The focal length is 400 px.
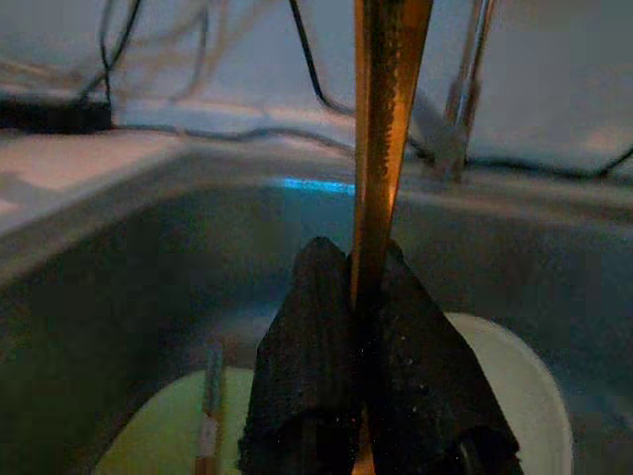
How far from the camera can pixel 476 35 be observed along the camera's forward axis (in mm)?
317

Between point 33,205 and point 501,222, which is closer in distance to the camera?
point 33,205

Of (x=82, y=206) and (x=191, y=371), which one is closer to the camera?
(x=82, y=206)

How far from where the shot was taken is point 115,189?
322mm

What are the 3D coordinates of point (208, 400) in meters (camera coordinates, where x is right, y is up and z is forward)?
(-0.091, -0.142, 0.335)

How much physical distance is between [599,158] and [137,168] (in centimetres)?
46.3

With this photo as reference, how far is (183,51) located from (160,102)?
0.071m

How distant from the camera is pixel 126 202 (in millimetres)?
306

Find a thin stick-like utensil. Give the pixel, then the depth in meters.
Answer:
(209, 396), 0.339 meters

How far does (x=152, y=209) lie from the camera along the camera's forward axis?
316 millimetres

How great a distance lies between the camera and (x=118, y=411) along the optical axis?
0.962ft

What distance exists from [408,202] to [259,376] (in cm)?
33.2

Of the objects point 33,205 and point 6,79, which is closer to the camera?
point 33,205

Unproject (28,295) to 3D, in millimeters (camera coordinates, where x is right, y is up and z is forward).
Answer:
(-160, -35, 220)

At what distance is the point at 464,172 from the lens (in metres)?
0.401

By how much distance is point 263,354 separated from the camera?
2.54 inches

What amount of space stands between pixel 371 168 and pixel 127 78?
0.514 metres

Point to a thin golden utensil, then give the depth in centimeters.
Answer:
(381, 119), 5.9 centimeters

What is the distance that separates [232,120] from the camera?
0.478 m
